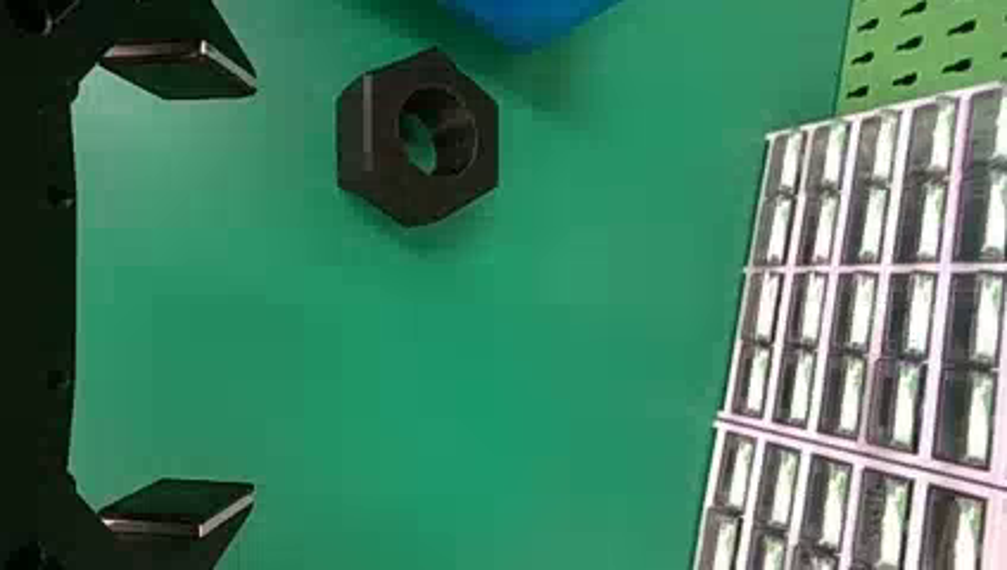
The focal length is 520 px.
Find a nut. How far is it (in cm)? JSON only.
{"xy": [416, 89], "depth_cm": 27.7}
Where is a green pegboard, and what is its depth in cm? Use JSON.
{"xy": [925, 43], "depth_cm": 62.1}
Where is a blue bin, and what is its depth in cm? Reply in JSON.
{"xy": [516, 27], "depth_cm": 34.4}
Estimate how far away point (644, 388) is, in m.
0.475
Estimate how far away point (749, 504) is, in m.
0.487
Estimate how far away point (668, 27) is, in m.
0.481
